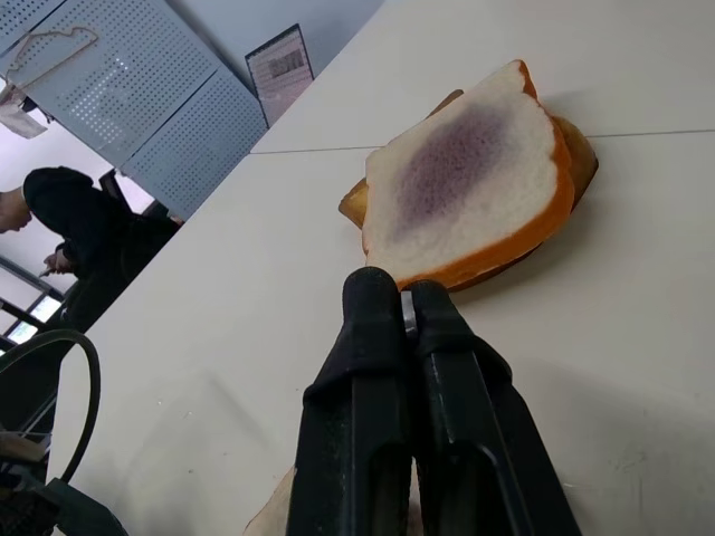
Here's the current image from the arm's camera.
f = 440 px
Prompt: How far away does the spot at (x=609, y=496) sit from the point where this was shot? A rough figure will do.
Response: 5 in

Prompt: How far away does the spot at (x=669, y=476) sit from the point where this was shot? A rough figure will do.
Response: 5 in

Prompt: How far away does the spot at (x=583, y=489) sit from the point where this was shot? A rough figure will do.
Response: 5 in

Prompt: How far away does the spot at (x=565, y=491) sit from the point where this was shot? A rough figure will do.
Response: 5 in

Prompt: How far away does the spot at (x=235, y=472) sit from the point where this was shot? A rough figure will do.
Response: 9 in

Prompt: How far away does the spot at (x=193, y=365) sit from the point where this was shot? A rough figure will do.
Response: 13 in

